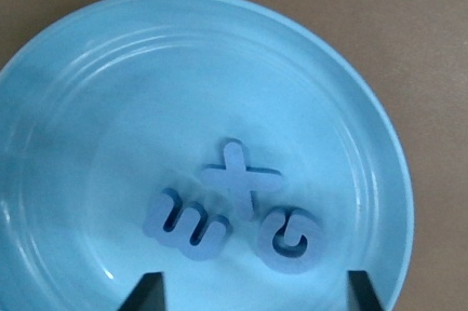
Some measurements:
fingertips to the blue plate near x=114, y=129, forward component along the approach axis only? approx. 4.9 centimeters
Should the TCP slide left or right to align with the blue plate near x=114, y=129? left
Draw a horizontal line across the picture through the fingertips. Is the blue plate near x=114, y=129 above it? yes
